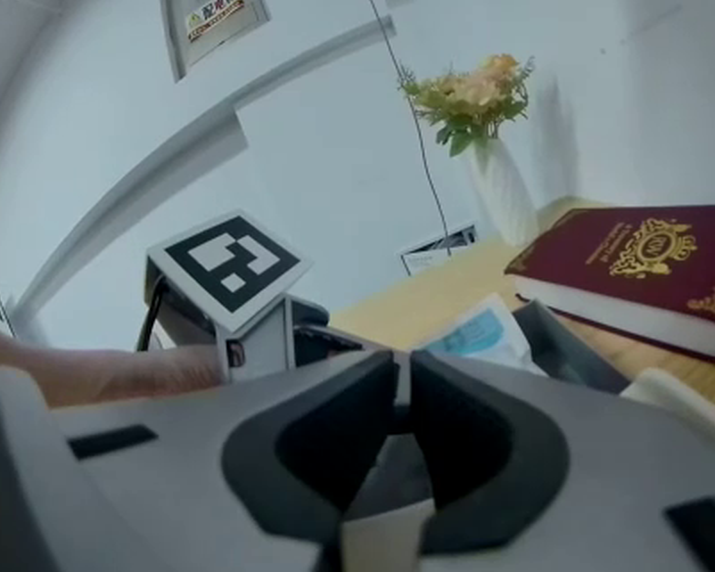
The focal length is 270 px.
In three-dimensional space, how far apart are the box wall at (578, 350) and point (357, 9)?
about 107.3cm
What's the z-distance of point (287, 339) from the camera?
about 11.5cm
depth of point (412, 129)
about 78.5cm
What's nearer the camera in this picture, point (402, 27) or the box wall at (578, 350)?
the box wall at (578, 350)
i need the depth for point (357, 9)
about 60.2cm
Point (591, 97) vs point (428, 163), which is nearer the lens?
point (591, 97)
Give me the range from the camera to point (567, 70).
about 23.6cm
